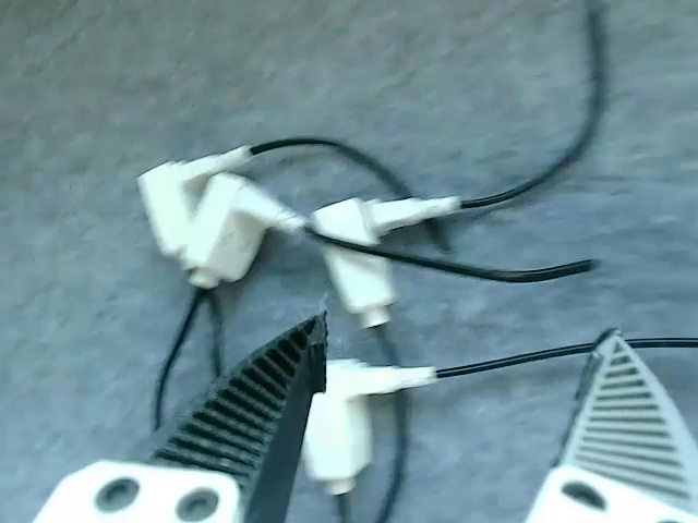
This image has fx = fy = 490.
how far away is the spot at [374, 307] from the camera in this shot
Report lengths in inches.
8.3 inches

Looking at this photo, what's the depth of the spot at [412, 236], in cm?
23.4 centimeters

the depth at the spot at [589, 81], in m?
0.216 meters

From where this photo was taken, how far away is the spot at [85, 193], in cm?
32.1 centimeters

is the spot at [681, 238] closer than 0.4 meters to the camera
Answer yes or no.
yes

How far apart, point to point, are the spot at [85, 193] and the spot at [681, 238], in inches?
12.9 inches

